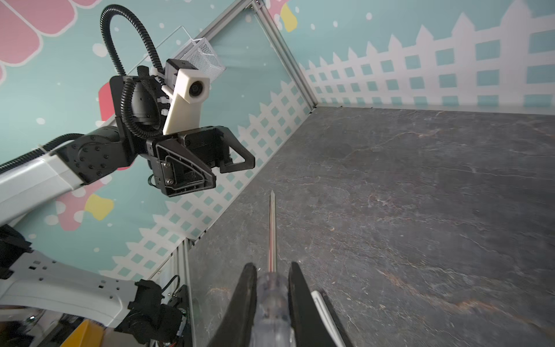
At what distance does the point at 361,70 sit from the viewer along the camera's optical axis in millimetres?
549

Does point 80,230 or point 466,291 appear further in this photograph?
point 80,230

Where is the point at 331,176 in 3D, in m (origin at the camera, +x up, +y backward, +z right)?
(-0.025, -0.492, 0.148)

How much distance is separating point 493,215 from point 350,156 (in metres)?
0.27

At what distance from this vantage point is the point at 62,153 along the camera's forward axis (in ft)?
0.87

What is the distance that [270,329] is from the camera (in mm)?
62

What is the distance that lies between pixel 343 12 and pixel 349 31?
0.141ft

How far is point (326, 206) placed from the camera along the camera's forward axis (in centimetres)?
44.1

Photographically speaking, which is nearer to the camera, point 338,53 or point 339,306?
point 339,306

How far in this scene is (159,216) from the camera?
2.274ft

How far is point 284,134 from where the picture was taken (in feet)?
2.73

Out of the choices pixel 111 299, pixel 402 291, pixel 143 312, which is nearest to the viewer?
pixel 402 291

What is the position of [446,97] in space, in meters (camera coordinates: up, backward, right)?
(0.141, -0.432, 0.385)

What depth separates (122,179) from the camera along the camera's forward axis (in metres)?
0.62

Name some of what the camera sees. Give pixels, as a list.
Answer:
- clear-handled screwdriver [272, 228]

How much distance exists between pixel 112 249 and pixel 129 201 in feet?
0.55

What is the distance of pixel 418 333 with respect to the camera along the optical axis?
239 mm
